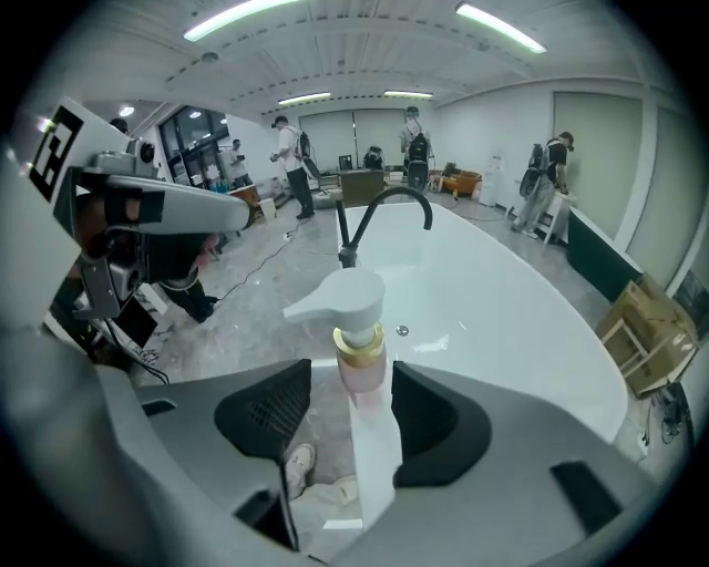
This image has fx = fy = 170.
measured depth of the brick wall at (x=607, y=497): Brick wall not found.
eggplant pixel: Eggplant not visible.
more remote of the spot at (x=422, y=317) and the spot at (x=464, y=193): The spot at (x=464, y=193).
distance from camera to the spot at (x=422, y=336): 86.2 cm.
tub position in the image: (x=499, y=299)
